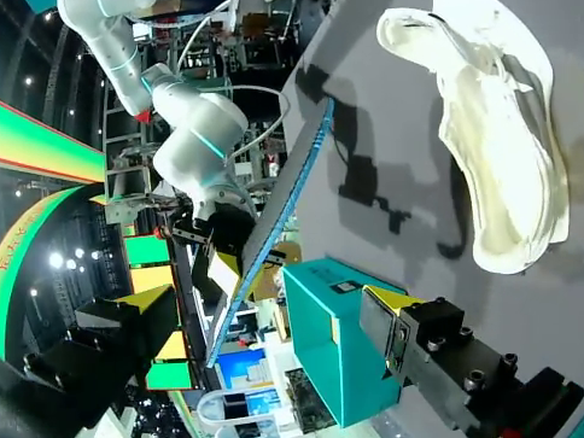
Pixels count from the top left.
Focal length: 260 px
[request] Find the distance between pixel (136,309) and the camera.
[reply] Approx. 7 cm
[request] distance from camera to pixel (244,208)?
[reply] Approx. 37 cm
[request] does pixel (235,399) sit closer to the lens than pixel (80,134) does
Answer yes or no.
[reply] No
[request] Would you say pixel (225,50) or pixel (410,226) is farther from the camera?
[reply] Pixel (225,50)
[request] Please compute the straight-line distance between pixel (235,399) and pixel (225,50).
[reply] Approx. 689 cm
